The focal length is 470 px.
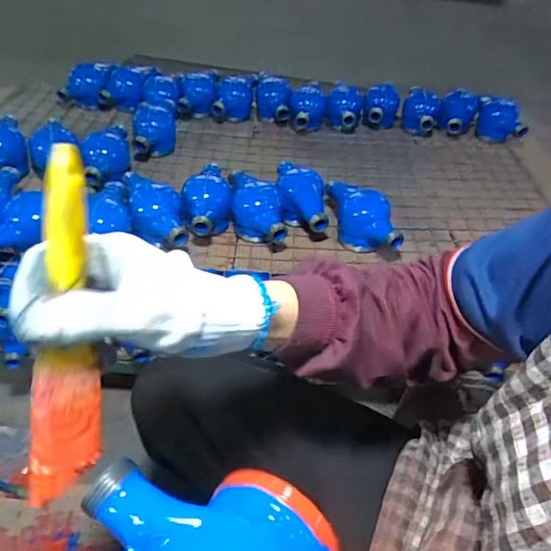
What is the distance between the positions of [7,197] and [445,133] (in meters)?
0.95

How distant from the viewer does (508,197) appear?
3.227ft

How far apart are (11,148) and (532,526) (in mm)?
907

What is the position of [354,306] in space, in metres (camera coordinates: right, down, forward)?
(0.056, 0.022, 0.332)

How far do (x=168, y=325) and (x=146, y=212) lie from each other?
50.9 cm

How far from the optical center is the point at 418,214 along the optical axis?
2.965 ft

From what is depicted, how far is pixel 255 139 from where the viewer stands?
110.4cm

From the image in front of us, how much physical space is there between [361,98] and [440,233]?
468 mm

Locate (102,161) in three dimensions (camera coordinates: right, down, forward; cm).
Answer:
(-30.6, -20.1, 82.6)

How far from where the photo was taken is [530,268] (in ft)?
0.97

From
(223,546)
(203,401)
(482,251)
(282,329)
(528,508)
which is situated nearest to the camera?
(223,546)

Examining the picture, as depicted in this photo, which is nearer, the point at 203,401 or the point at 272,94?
the point at 203,401

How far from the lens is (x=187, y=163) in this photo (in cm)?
99.0

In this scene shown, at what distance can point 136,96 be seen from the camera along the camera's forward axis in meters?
1.09

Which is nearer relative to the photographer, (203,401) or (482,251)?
(482,251)

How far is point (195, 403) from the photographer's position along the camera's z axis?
435 mm

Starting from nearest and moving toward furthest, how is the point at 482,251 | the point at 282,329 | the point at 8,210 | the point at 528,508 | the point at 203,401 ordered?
the point at 528,508, the point at 282,329, the point at 482,251, the point at 203,401, the point at 8,210

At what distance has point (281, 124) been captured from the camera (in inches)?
45.21

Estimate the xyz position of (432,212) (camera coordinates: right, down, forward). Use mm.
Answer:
(303, -121, 904)

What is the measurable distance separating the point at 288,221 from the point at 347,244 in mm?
119

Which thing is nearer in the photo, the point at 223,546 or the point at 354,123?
the point at 223,546

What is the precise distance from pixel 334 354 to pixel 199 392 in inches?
5.84

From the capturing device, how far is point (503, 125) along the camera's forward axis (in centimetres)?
116.0
